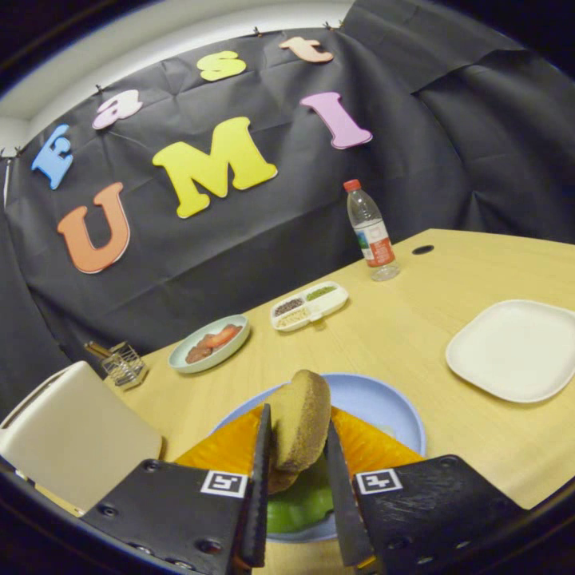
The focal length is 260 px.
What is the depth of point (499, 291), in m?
0.294
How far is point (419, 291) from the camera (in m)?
0.416
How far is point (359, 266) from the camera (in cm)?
70.0
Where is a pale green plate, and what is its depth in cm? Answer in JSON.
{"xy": [210, 344], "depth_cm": 52.4}
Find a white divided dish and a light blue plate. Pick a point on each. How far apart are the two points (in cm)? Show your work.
White divided dish: at (310, 304), depth ≈ 53.4 cm
Light blue plate: at (377, 403), depth ≈ 20.3 cm
Gap in the image plane ≈ 9.8 cm
Depth gap = 53.4 − 20.3 = 33.1 cm
Total distance = √(gap in the image plane² + depth gap²) = √(9.8² + 33.1²) = 34.5 cm
